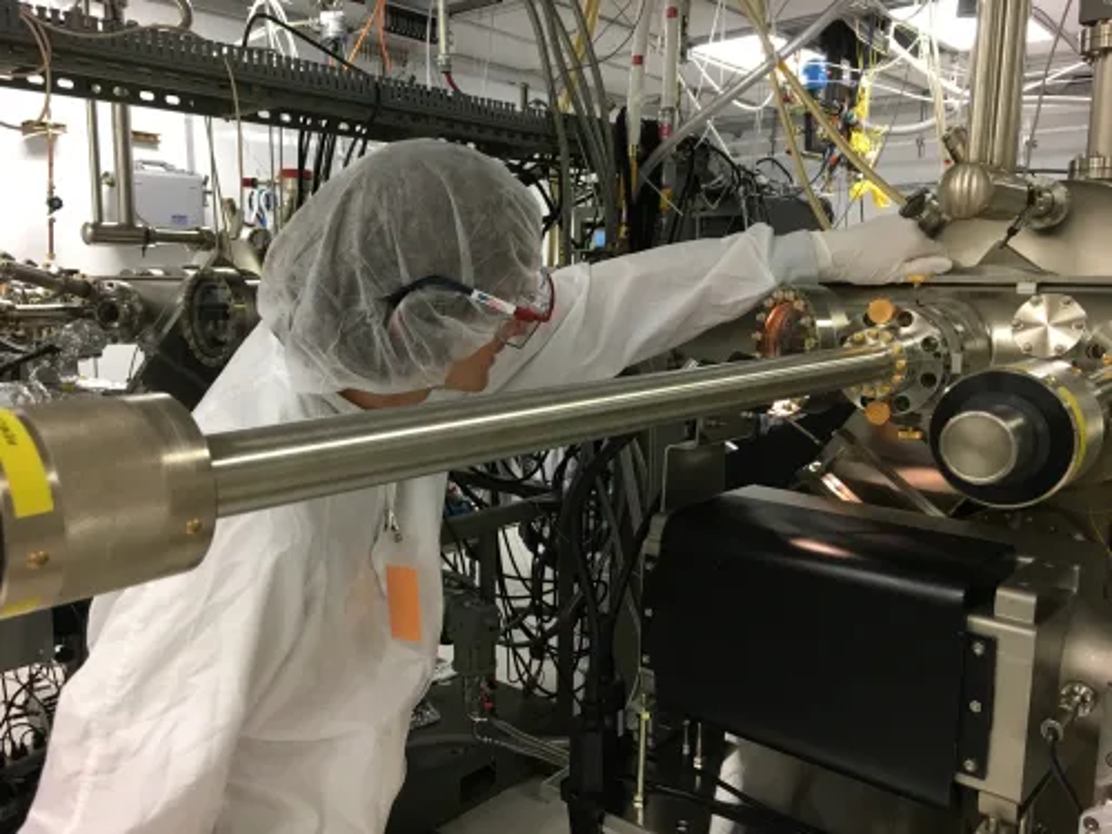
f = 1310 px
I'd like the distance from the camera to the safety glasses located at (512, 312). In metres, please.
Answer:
1.286
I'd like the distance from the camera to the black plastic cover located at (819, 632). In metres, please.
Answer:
1.181
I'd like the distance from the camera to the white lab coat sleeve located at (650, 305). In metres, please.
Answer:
1.602
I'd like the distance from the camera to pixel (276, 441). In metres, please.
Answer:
0.757
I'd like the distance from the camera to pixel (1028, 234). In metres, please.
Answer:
1.323
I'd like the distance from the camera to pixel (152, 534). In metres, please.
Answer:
0.733
